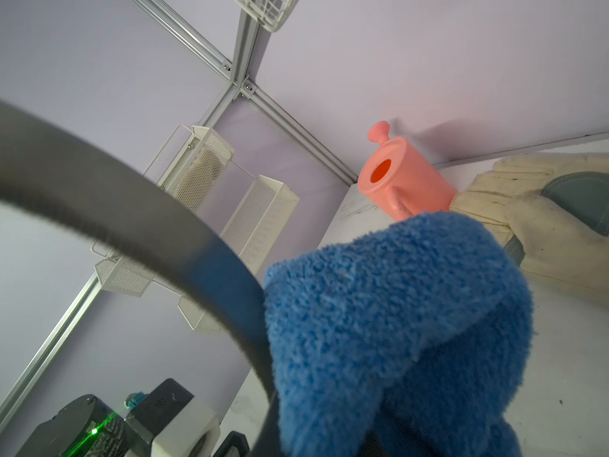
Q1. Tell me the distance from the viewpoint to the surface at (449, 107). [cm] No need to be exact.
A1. 37 centimetres.

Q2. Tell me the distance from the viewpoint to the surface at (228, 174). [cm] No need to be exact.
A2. 64 centimetres.

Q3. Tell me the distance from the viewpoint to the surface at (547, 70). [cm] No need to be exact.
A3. 26 centimetres.

